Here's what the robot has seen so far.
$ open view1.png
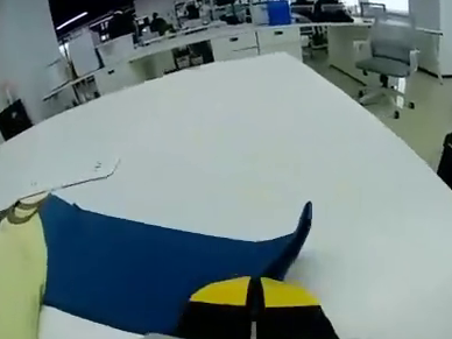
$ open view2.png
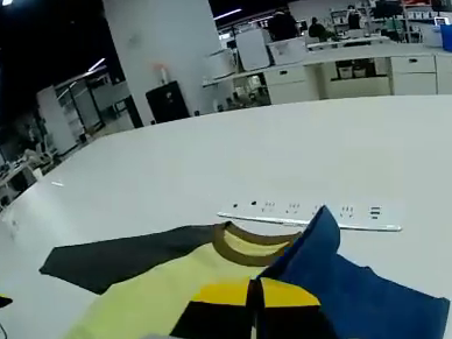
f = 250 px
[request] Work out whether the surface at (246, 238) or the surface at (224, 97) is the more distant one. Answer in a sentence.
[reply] Measured from the camera, the farther of the surface at (246, 238) and the surface at (224, 97) is the surface at (224, 97).
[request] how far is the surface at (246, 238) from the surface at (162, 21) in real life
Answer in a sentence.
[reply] From the surface at (162, 21) to the surface at (246, 238) it is 111.7 inches.
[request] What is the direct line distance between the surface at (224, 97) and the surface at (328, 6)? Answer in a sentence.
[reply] The surface at (224, 97) and the surface at (328, 6) are 163.8 inches apart.
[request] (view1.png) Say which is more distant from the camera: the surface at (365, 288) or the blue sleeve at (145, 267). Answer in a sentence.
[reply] As for the surface at (365, 288) and the blue sleeve at (145, 267), the farther away is the blue sleeve at (145, 267).
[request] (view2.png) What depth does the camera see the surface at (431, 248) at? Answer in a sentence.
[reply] From the lens, the surface at (431, 248) is about 8.0 inches away.
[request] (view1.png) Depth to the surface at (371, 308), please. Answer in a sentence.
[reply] The surface at (371, 308) has a depth from the camera of 5.6 inches.
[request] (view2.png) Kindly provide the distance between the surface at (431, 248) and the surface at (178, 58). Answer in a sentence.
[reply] The vector from the surface at (431, 248) to the surface at (178, 58) has a length of 113.3 inches.
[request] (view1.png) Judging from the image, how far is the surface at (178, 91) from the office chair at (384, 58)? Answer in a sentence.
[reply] The real-world distance between the surface at (178, 91) and the office chair at (384, 58) is approximately 82.3 inches.
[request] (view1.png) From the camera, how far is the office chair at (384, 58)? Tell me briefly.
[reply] The office chair at (384, 58) sits 68.8 inches from the camera.
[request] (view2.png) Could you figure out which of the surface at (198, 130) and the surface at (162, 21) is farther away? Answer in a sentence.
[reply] Comparing how far the surface at (198, 130) and the surface at (162, 21) are from the camera, the farther is the surface at (162, 21).
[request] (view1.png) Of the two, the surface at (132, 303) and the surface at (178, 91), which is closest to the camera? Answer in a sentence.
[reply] Of the surface at (132, 303) and the surface at (178, 91), the one in front from the camera's view is the surface at (132, 303).
